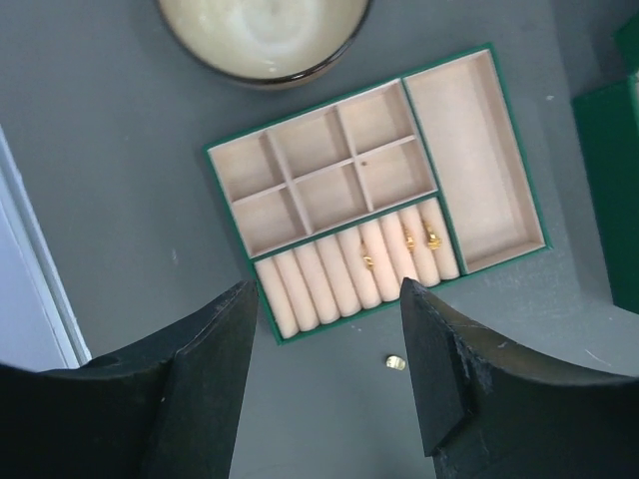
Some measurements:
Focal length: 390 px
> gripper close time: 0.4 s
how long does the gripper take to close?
0.4 s
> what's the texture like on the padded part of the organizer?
soft-looking parallel ridges
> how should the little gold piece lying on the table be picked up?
gently, with a precise pinch
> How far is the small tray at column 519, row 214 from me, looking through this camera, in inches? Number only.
11.8
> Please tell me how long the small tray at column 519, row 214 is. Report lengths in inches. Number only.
8.4
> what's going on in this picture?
two dark gripper fingers are over a grey table with a green-edged jewelry tray, a few small gold pieces, a bowl and a green object at the side.
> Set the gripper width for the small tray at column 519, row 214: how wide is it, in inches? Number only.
5.3
